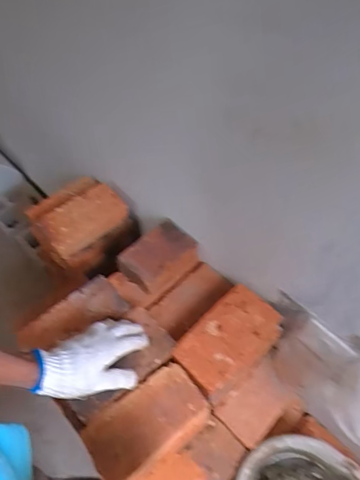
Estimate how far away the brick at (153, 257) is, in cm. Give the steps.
Edges: (132, 283), (189, 235)
Actual size ≈ 15.5 cm
Apparent size = √((189 - 132)² + (283 - 235)²) = 75 px
Focal length ≈ 370 px
Distance = focal length × actual size / apparent size = 370 × 15.5 / 75 = 76.5 cm
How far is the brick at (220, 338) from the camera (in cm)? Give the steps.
Edges: (267, 302), (191, 378)
Actual size ≈ 19.5 cm
Apparent size = √((267 - 191)² + (378 - 302)²) = 107 px
Distance = focal length × actual size / apparent size = 370 × 19.5 / 107 = 67.4 cm
